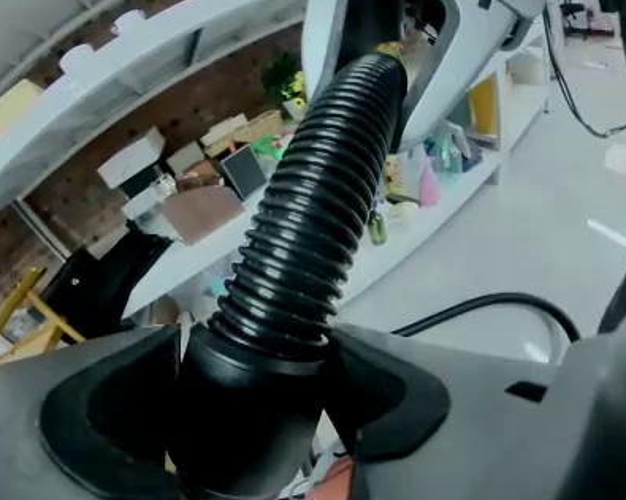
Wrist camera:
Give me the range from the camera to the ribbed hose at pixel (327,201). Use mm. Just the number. 91
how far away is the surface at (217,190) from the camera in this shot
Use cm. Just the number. 44.7
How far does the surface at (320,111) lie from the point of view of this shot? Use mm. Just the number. 90
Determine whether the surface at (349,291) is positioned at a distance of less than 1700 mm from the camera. Yes.
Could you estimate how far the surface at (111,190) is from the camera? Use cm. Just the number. 77.5
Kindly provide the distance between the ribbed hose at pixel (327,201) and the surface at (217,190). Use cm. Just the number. 41.7
